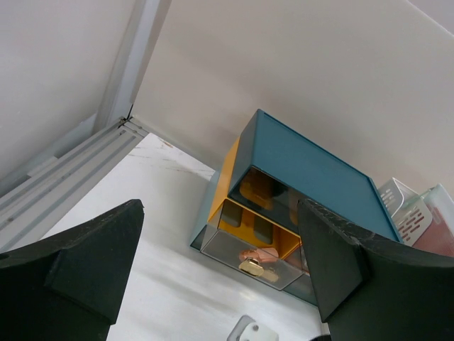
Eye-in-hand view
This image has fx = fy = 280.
How far apart are the fingertips and the teal box seen at <281, 168>? 325 millimeters
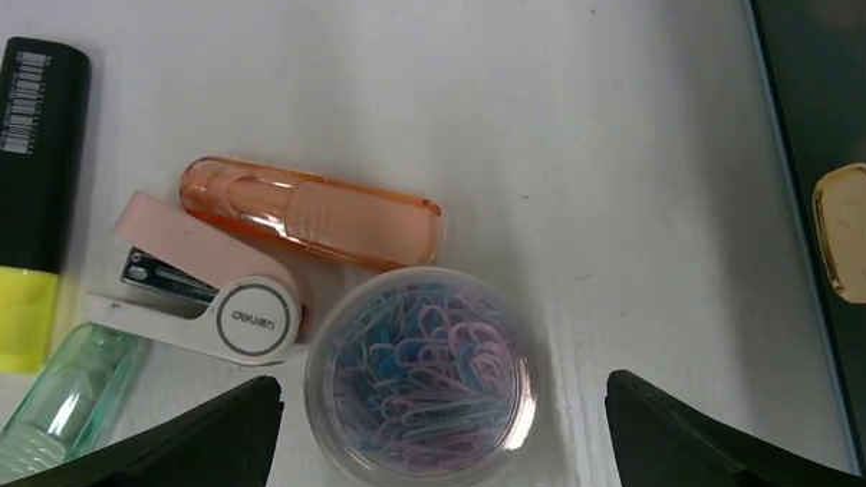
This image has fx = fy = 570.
How far apart are the fingertips and the pink stapler seen at <253, 319>? 59 millimeters
